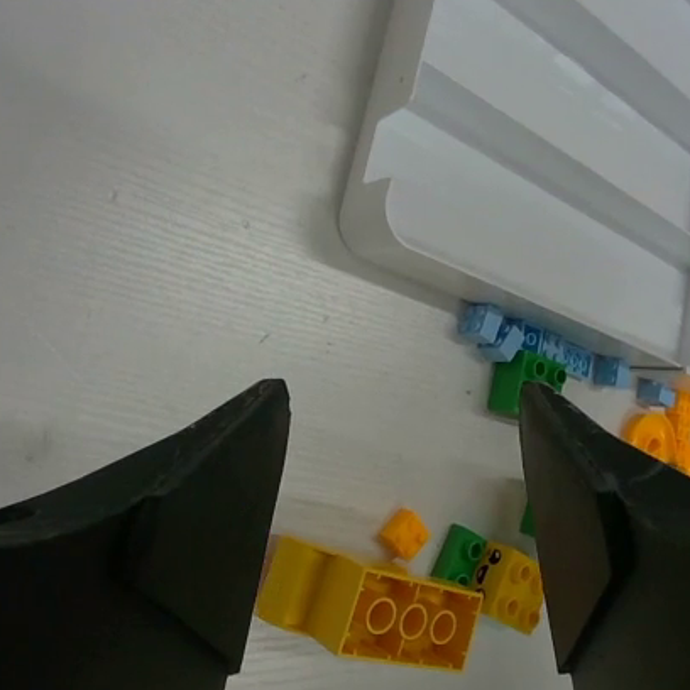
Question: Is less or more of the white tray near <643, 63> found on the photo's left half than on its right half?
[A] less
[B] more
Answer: A

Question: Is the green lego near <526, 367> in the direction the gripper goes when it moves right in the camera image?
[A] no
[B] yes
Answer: B

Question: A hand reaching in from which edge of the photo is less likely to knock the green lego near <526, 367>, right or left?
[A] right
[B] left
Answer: B

